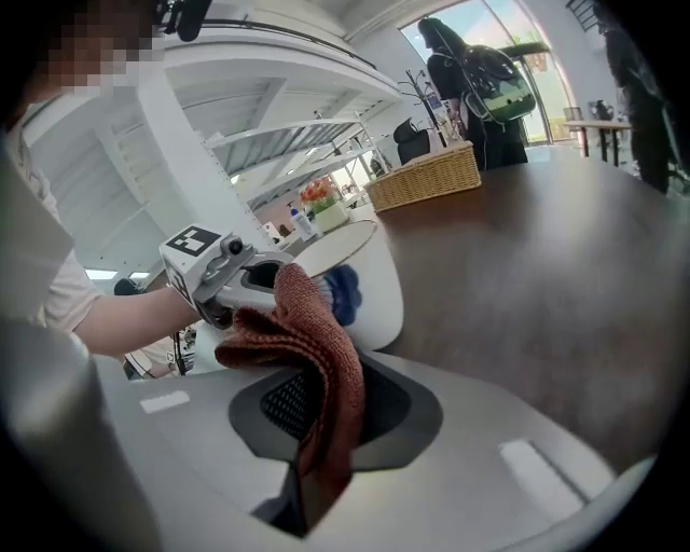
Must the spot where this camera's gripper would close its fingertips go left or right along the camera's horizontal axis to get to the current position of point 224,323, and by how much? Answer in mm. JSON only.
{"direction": "left", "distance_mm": 137}

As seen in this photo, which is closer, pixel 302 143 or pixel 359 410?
pixel 359 410

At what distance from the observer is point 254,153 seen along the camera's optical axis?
3.991 feet

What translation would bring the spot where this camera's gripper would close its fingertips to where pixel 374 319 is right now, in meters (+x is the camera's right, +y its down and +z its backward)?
(0.028, -0.017, -0.004)

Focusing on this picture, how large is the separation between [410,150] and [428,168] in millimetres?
1249

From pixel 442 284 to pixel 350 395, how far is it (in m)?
0.138

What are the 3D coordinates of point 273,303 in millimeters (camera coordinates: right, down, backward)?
(-67, 32, -145)

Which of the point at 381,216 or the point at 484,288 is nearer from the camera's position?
the point at 484,288

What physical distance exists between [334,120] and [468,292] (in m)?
2.173

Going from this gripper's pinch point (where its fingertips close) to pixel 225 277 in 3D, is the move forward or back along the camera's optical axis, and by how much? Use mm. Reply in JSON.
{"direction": "forward", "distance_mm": 55}

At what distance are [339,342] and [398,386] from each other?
0.119 feet

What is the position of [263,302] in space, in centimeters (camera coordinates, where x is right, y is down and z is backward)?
(-7.8, 3.2, -14.6)

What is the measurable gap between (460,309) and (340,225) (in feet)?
1.763

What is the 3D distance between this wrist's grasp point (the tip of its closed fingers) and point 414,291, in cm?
10.8

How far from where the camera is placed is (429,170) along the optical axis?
0.329 meters

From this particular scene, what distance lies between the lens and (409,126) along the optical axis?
1.023 m

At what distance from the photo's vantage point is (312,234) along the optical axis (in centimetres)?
68.6

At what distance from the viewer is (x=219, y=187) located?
688 millimetres

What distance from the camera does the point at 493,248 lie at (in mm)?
150

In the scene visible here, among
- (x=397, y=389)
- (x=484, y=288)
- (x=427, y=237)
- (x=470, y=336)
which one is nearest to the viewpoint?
(x=397, y=389)

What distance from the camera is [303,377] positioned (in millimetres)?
79

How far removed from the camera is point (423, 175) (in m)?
0.344

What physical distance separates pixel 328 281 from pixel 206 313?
153mm

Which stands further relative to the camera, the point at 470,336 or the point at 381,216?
the point at 381,216

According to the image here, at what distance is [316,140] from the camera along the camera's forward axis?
5.973ft

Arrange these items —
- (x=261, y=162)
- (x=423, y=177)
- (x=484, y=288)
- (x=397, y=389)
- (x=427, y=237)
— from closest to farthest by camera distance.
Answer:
(x=397, y=389) → (x=484, y=288) → (x=427, y=237) → (x=423, y=177) → (x=261, y=162)

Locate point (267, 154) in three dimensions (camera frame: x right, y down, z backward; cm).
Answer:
(-81.1, -122.0, -142.2)
